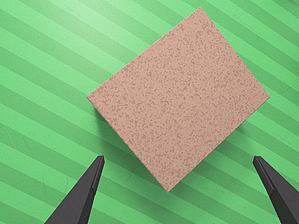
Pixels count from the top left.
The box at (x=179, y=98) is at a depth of 0.190 m.
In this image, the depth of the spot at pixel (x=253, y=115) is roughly 0.281 m.
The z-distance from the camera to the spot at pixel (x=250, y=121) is 0.281 m.
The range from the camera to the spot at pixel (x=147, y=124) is 0.184 m.
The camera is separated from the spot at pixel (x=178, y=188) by 0.262 m.
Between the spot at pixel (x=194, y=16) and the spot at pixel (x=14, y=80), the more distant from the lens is the spot at pixel (x=14, y=80).
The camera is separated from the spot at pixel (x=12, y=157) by 0.234 m.
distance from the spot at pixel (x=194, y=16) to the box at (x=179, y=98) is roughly 0.073 m
